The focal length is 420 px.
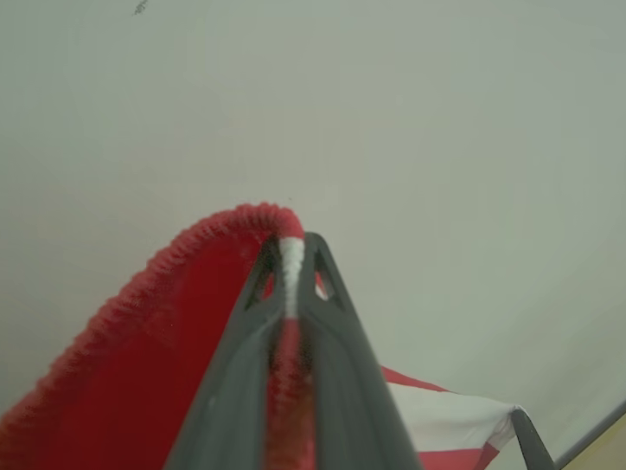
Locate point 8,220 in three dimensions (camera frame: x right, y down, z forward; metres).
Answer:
(-0.184, -0.009, 0.240)

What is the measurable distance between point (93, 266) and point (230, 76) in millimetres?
157

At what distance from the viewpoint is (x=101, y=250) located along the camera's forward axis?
277 mm

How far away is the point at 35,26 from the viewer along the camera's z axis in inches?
8.21

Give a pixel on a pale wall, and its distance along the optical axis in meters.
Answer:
(335, 63), 0.281 meters

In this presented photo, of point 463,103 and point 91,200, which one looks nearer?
point 91,200

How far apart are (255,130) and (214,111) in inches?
1.14

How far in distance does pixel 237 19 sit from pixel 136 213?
0.459 feet

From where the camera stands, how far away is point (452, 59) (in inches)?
12.58

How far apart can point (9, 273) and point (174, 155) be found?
0.425 feet

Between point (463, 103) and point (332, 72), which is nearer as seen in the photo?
point (332, 72)

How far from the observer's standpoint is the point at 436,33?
305 millimetres

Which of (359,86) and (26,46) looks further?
(359,86)

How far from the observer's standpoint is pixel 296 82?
10.81 inches

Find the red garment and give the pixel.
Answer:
(137, 416)

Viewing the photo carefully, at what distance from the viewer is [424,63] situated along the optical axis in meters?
0.311

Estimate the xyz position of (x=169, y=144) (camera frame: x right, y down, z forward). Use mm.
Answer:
(-92, -59, 265)

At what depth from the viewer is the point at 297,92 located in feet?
0.910

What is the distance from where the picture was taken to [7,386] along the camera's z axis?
282mm
